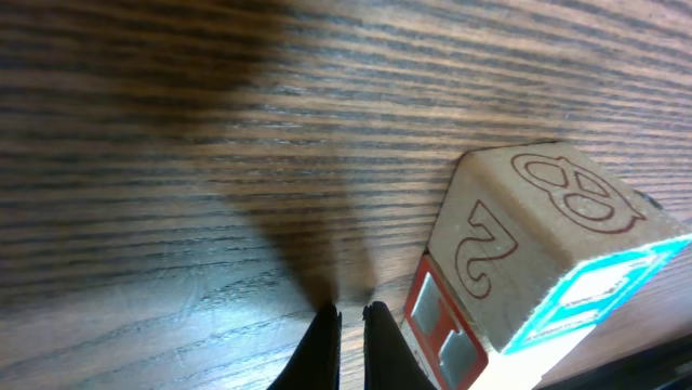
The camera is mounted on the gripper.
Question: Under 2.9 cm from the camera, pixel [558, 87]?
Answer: No

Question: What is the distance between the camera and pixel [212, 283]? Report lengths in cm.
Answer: Approx. 7.3 cm

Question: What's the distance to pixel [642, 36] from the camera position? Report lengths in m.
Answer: Approx. 0.068 m

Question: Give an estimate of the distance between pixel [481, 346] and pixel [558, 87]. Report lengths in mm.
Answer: Approx. 55 mm

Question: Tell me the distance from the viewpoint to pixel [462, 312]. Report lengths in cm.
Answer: Approx. 7.9 cm

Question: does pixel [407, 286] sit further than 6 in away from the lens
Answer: No

